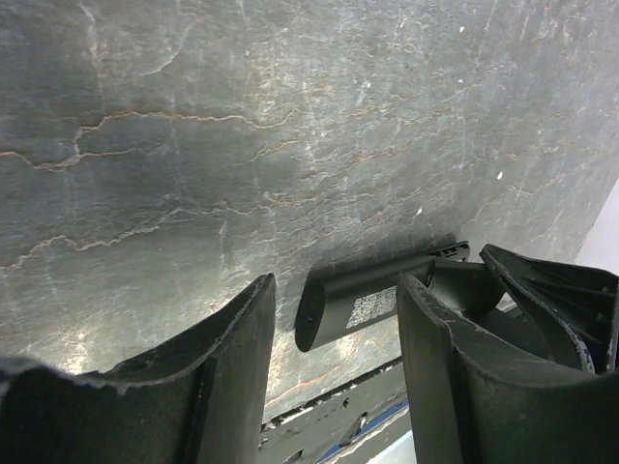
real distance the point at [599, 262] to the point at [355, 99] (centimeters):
71.6
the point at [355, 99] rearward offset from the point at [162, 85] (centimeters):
4.9
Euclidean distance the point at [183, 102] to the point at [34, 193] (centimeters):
4.4
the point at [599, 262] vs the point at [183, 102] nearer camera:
point at [183, 102]
